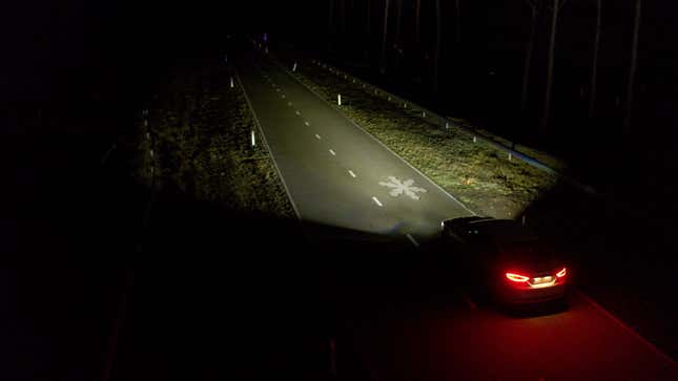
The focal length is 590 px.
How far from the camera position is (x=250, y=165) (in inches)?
976

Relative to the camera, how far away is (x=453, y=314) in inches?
499

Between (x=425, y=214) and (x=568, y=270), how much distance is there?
713cm

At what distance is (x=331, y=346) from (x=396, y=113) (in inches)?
965

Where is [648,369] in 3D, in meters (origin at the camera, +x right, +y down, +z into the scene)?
(5.63, 3.27, 10.77)

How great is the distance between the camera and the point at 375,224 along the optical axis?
1811 centimetres

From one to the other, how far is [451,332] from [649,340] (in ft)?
12.7

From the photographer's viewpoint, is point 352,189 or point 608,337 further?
point 352,189

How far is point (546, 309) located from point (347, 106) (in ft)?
82.9

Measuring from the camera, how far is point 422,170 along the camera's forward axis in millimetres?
23656

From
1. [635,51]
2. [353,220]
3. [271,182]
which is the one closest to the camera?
[353,220]

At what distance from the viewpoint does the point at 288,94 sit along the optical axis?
4016 centimetres

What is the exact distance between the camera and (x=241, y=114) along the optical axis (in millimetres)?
34312

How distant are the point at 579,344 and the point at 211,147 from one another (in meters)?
20.3

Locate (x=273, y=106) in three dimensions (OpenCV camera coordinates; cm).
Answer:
(-400, -516, 3631)

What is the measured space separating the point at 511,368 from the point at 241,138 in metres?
21.0

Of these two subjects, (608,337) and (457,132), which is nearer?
(608,337)

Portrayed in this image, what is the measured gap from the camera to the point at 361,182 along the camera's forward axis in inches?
876

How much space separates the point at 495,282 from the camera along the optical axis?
12.1 meters

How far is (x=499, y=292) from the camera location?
39.5 feet

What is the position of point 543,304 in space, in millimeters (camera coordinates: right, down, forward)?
(4216, 2357, 12164)

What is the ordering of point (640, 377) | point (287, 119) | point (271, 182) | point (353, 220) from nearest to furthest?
point (640, 377), point (353, 220), point (271, 182), point (287, 119)
